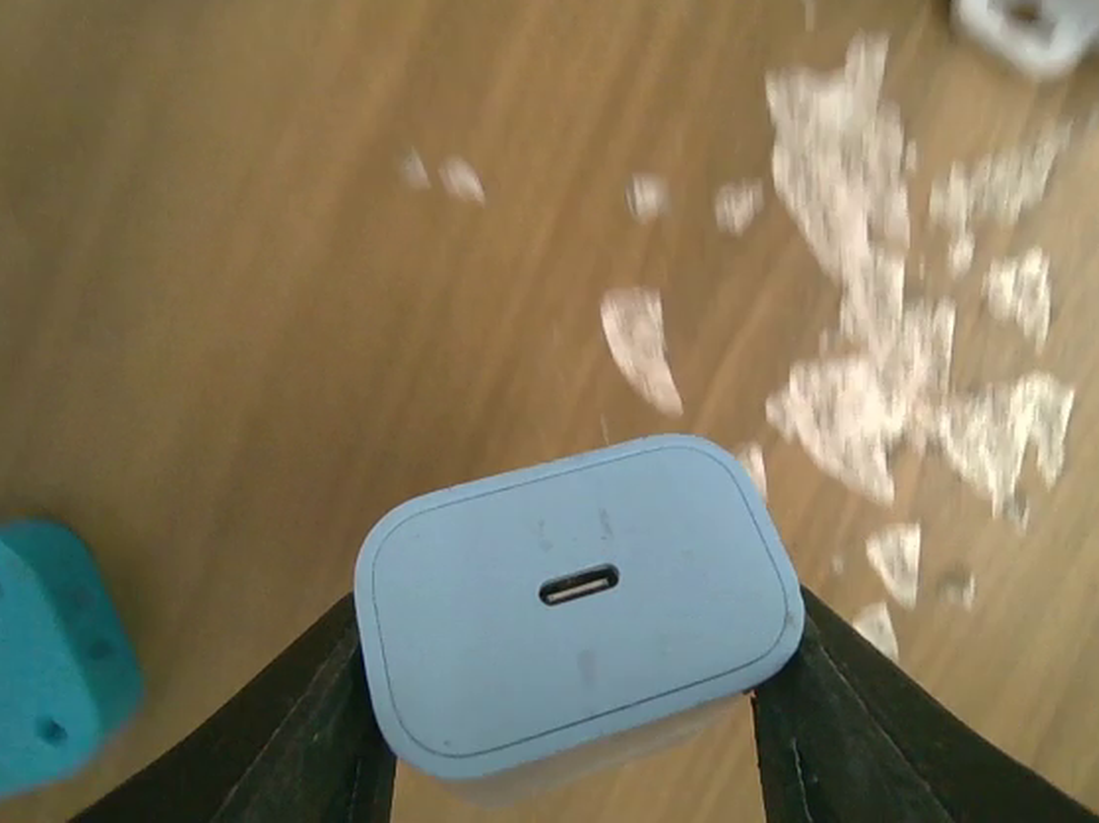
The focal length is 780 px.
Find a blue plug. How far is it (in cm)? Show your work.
Location: (46, 684)
Edges: (44, 522), (44, 782)
Size in the image = 782 − 522 = 260 px
Physical size ≈ 5.7 cm
Depth = focal length × physical size ÷ size in the image = 780 × 5.7 ÷ 260 = 17.1 cm
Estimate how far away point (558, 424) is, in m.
0.170
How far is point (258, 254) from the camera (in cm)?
16.9
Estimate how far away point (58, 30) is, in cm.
16.6
